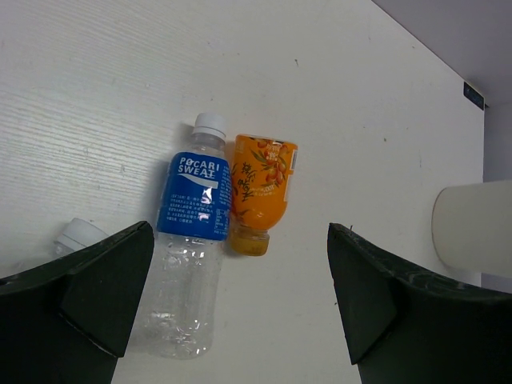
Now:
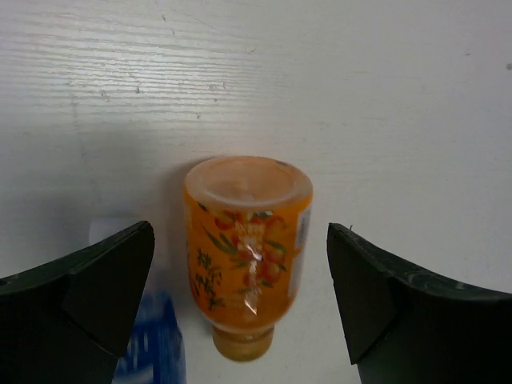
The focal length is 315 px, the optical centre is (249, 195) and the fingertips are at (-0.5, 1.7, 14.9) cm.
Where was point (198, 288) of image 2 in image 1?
[238, 189]
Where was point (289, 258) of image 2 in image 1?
[287, 173]
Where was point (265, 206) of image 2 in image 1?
[280, 140]
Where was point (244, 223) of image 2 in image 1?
[271, 145]
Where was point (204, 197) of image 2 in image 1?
[253, 135]
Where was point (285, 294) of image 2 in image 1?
[282, 198]
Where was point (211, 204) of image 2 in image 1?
[256, 136]
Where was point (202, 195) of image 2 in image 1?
[250, 135]
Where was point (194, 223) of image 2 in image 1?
[244, 149]
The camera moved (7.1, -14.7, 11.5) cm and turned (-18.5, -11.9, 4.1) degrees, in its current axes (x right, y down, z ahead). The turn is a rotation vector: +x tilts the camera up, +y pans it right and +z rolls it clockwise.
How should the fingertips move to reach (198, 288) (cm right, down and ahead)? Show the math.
In image 1: (238, 189)
Lens distortion: small
With the camera's turn undone = (238, 189) rotated by (18.5, 11.9, -4.1) degrees = (302, 80)
Shift in y = 80 - 288 = -208 px
Pixels from centre = 80 - 195 = -115 px
Depth = (focal length · move down - pixels from centre · move ahead) / shift = (315 · (-14.7) - (-115) · 11.5) / (-208) = (-4630.5 - (-1322.5)) / (-208) = -3308 / (-208) = 15.9 cm
Right of the camera = (x - centre x) · depth / focal length = (198 - 249) · 15.9 / 315 = -2.6 cm
Down from the camera = (y - centre y) · depth / focal length = (288 - 195) · 15.9 / 315 = 4.7 cm
Offset = (right, down, depth) - fingertips = (-2.6, 4.7, 15.9) - (-0.5, 1.7, 14.9) = (-2.1, 3.0, 1.0) cm
If I closed now, would that point be between the fingertips? no
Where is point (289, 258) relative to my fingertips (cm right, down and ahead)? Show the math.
In image 1: (287, 173)
Lens distortion: small
With the camera's turn undone = (287, 173) rotated by (18.5, 11.9, -4.1) degrees = (357, 54)
Shift in y = 54 - 258 = -204 px
Pixels from centre = 54 - 195 = -141 px
Depth = (focal length · move down - pixels from centre · move ahead) / shift = (315 · (-14.7) - (-141) · 11.5) / (-204) = (-4630.5 - (-1621.5)) / (-204) = -3009 / (-204) = 14.8 cm
Right of the camera = (x - centre x) · depth / focal length = (289 - 249) · 14.8 / 315 = 1.9 cm
Down from the camera = (y - centre y) · depth / focal length = (258 - 195) · 14.8 / 315 = 3.0 cm
Offset = (right, down, depth) - fingertips = (1.9, 3.0, 14.8) - (-0.5, 1.7, 14.9) = (2.4, 1.3, -0.1) cm
If I closed now, would that point be between the fingertips? maybe
